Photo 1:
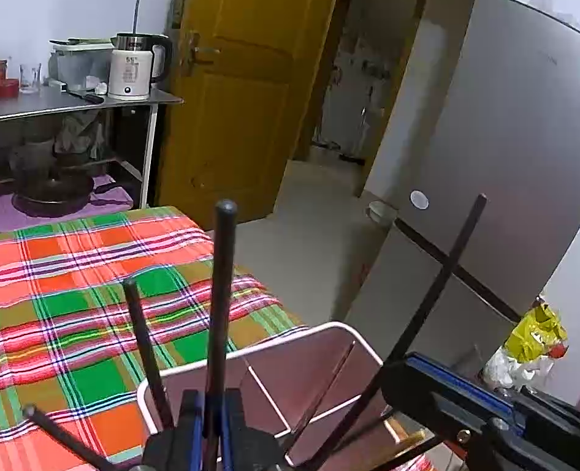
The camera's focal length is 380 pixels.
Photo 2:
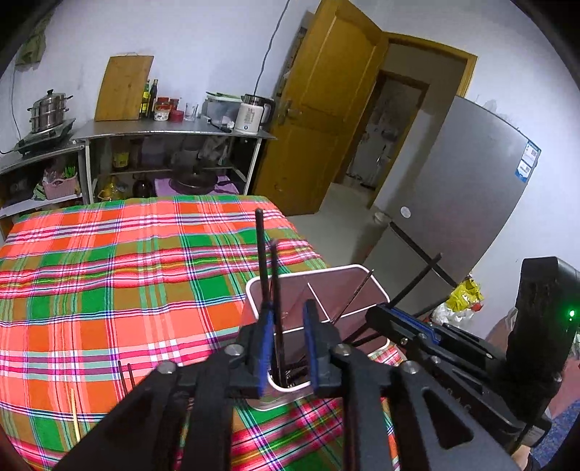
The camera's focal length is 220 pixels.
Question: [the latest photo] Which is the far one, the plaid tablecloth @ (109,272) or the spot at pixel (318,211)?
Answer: spot at pixel (318,211)

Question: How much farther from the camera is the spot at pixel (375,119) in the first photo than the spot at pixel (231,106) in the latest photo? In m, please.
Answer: 2.699

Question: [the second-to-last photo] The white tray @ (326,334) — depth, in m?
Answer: 0.240

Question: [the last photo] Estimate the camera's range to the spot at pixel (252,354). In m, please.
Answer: 0.075

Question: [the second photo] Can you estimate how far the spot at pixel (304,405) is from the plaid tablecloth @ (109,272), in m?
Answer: 0.339

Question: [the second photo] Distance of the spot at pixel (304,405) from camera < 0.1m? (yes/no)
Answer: no

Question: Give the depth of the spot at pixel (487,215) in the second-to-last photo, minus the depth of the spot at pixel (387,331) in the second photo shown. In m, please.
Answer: 0.777

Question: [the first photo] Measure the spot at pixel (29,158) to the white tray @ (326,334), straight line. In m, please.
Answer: 1.413

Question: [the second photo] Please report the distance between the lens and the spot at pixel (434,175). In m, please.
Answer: 0.809

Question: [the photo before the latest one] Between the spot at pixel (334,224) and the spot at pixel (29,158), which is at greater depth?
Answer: spot at pixel (334,224)

